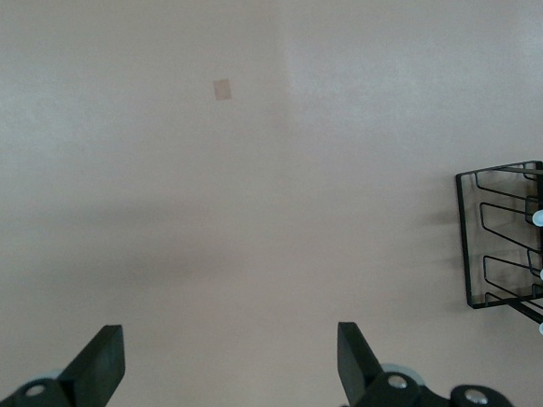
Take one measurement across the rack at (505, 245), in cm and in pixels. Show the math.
True span ≈ 22.7 cm
Opposite edges: (503, 165), (503, 304)
Span in pixels = 304 - 165 = 139 px
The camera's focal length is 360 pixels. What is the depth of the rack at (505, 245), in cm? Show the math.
Depth = focal length · true span / span in pixels = 360 · 22.7 / 139 = 58.8 cm
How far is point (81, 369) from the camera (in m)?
0.116
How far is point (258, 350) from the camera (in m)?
0.602
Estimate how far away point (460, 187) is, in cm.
56.7
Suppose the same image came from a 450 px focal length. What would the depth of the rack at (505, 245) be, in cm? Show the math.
Depth = focal length · true span / span in pixels = 450 · 22.7 / 139 = 73.5 cm
